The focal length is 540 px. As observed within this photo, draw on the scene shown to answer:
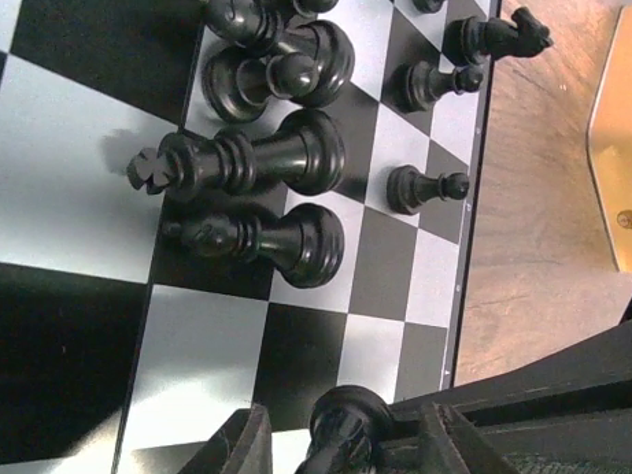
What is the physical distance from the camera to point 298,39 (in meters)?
0.113

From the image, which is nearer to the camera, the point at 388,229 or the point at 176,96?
the point at 176,96

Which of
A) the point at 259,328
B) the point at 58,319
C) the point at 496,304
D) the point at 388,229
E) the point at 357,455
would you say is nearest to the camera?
the point at 357,455

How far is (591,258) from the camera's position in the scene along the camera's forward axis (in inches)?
16.35

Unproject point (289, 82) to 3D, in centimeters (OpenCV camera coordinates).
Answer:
(-0.5, -2.9, 10.2)

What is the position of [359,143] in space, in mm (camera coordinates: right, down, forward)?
(13, -27, 154)

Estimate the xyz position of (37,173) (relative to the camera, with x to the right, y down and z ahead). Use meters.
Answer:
(-0.045, -0.010, 0.089)

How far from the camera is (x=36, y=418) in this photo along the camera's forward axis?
9.0cm

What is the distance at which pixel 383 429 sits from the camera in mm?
101

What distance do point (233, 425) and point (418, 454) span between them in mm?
33

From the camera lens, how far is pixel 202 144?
100 mm

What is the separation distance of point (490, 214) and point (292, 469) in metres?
0.173

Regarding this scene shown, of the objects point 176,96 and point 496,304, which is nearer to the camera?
point 176,96

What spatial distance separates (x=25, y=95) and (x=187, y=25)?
0.036m

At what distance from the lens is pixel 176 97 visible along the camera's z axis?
108mm

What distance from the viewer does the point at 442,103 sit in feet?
0.621

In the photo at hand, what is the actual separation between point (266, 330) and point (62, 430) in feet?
0.161

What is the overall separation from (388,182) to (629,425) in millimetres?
94

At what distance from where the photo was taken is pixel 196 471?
6.9 cm

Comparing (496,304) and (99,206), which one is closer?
(99,206)

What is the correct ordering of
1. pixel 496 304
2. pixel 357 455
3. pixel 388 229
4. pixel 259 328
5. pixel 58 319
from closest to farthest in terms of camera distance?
pixel 357 455 → pixel 58 319 → pixel 259 328 → pixel 388 229 → pixel 496 304

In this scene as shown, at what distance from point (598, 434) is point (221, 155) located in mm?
86

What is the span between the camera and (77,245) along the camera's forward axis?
9.4 centimetres
